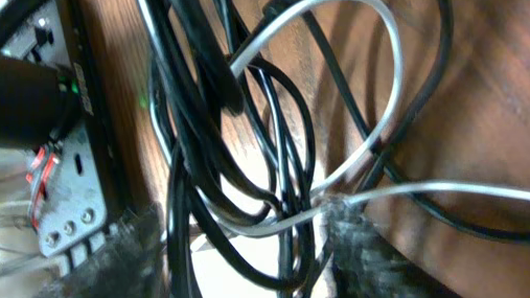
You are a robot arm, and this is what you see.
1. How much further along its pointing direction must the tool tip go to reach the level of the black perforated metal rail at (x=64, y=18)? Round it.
I'd say 8 in.
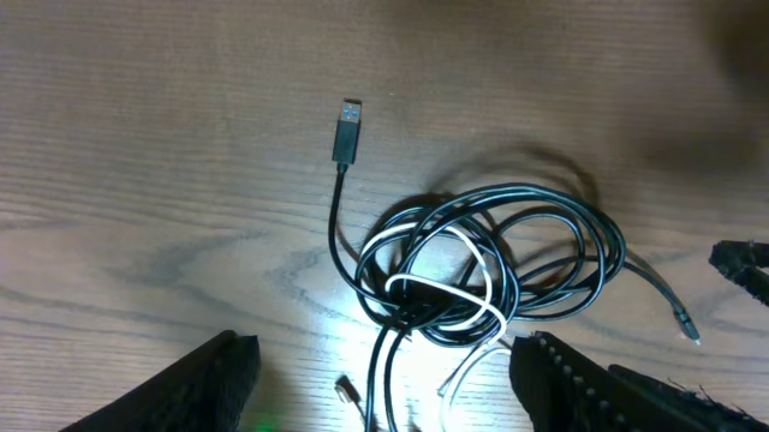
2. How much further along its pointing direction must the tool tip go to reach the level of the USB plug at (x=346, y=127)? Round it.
I'd say 7 in.
